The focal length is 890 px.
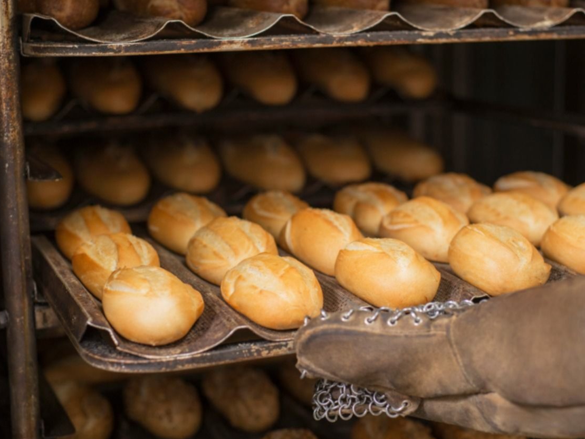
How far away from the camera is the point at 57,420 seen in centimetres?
190

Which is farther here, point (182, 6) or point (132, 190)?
point (132, 190)

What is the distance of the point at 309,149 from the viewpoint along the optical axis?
2704 mm

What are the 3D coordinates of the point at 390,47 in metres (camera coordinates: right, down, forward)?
(0.30, -0.54, 2.78)

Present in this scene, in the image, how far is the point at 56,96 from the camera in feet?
7.56

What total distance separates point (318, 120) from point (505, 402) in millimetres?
1898

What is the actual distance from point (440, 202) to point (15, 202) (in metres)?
0.99

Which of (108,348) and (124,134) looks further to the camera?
(124,134)

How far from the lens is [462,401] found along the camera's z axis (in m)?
1.37

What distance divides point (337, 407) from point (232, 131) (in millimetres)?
1469

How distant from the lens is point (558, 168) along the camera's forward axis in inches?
111

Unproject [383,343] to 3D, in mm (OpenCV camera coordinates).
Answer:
(146, 199, 1426)

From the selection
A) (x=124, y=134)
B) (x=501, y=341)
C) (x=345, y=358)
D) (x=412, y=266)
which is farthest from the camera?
(x=124, y=134)

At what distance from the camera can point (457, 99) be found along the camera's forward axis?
275cm

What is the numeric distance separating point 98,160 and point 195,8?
0.63 m

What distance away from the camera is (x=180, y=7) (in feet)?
6.63

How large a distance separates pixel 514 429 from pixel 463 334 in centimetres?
15

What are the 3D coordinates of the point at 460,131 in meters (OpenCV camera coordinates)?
(0.60, -0.31, 3.15)

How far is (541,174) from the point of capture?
2.44 m

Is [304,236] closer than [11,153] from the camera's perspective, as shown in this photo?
No

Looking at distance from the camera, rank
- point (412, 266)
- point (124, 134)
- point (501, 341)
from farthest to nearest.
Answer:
point (124, 134) → point (412, 266) → point (501, 341)

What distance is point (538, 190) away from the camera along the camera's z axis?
92.5 inches

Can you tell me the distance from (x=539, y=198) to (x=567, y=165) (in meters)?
0.51
